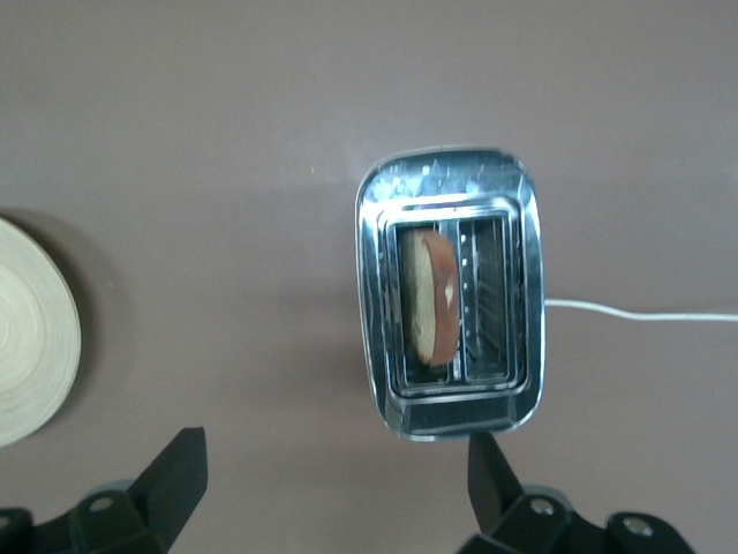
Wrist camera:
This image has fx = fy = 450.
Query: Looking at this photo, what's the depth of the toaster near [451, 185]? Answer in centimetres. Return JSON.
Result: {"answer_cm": 36.1}
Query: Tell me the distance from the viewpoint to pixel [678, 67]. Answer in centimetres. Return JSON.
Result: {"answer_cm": 52.9}
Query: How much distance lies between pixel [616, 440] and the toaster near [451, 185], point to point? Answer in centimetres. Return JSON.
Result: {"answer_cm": 44.9}
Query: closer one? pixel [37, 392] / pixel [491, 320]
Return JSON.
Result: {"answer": "pixel [491, 320]"}
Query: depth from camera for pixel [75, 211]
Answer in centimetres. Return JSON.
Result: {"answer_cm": 55.1}
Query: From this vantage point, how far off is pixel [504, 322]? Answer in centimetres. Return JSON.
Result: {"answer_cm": 39.4}
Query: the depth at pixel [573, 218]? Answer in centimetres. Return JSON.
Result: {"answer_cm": 55.1}
